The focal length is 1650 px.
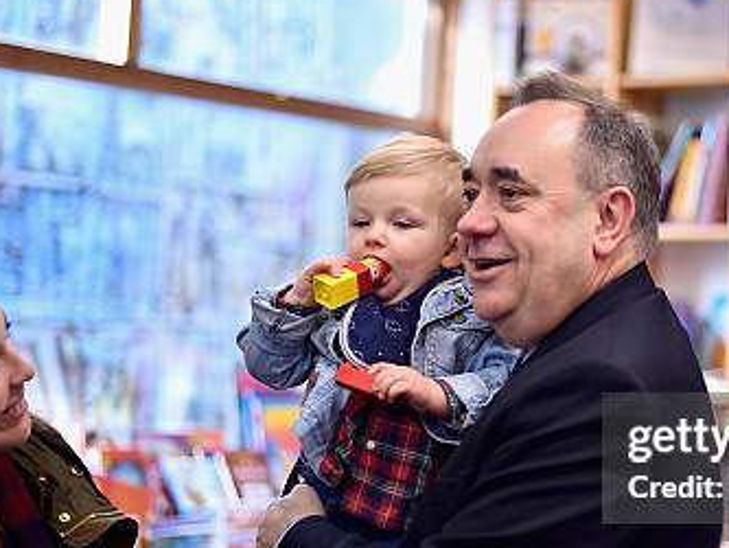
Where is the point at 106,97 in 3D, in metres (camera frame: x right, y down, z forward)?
(-0.76, -0.52, 4.98)

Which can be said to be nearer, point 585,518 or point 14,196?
point 585,518

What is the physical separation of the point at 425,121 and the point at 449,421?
12.2 feet

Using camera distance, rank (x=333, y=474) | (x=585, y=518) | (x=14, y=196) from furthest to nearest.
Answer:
(x=14, y=196)
(x=333, y=474)
(x=585, y=518)

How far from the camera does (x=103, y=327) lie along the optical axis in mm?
5007

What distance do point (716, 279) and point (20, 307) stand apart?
2.21 metres

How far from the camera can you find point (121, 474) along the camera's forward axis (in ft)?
15.9

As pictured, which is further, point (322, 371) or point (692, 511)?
point (322, 371)

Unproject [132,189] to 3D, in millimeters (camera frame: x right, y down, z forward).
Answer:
(-702, -255, 5085)

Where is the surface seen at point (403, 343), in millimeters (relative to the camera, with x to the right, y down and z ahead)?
(56, 98, 2340)

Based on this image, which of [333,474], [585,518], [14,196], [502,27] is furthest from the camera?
[502,27]

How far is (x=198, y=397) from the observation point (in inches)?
207

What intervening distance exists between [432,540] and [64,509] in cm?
57

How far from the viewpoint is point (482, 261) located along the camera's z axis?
2003 millimetres

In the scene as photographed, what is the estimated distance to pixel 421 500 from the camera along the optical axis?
6.75 feet

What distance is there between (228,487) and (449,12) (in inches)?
75.1

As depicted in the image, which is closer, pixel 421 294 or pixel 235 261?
pixel 421 294

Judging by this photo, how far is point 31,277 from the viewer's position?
4803 millimetres

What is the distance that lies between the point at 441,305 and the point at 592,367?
0.48 meters

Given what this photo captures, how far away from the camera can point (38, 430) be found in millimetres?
2319

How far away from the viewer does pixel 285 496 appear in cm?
221

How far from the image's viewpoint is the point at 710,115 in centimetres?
543

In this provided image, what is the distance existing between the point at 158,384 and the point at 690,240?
174cm
